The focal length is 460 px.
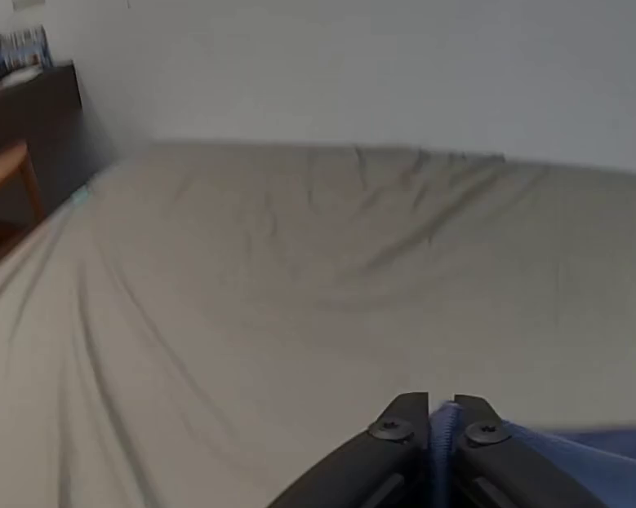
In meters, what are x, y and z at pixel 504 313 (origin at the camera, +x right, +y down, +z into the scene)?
(0.255, 0.088, 0.610)

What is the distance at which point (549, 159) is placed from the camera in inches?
37.82

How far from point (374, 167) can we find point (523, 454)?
965 millimetres

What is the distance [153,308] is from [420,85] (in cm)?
71.2

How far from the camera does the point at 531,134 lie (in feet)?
3.090

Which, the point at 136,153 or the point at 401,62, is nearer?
the point at 401,62

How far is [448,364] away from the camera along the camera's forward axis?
0.554 meters

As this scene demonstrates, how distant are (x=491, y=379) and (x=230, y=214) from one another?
0.581 m

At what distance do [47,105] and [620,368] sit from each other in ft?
4.857

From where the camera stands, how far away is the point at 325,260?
0.755 metres

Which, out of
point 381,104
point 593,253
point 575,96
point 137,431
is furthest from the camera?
point 381,104

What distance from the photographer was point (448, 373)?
0.541 m

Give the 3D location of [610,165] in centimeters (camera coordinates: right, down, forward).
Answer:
(67.5, -19.8, 91.6)

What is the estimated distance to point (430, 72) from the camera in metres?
0.942

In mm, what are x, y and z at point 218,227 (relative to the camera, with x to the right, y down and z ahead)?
(-187, -45, 867)

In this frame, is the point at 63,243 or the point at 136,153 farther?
the point at 136,153

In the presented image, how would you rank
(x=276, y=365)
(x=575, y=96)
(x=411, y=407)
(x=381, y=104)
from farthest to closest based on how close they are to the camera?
(x=381, y=104) > (x=575, y=96) > (x=276, y=365) > (x=411, y=407)

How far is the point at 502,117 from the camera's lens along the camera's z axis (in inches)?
37.22

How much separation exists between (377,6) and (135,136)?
0.807 m

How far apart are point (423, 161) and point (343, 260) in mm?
387

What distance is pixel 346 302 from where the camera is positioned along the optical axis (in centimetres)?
67.0

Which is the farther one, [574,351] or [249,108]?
[249,108]

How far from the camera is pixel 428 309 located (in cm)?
63.7
